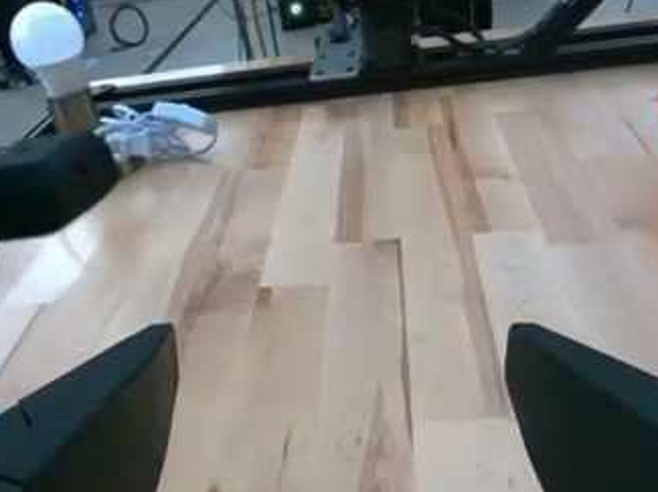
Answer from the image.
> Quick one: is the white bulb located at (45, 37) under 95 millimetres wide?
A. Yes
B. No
A
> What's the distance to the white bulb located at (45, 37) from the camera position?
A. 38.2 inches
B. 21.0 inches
B
